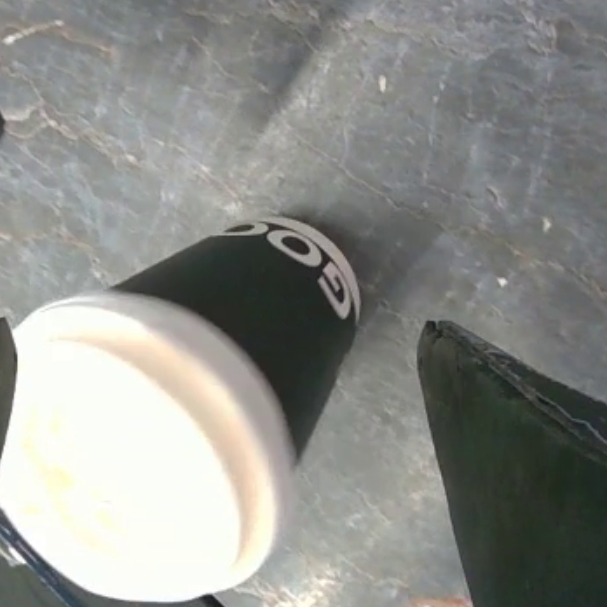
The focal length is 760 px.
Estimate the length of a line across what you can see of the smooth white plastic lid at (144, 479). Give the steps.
Physical size ≈ 8.1 cm
Endpoints: (130, 598), (166, 302)
Size in the image = √((166 − 130)² + (598 − 302)²) = 298 px
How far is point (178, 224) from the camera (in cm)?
31.1
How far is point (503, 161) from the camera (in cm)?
25.1
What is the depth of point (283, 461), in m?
0.19
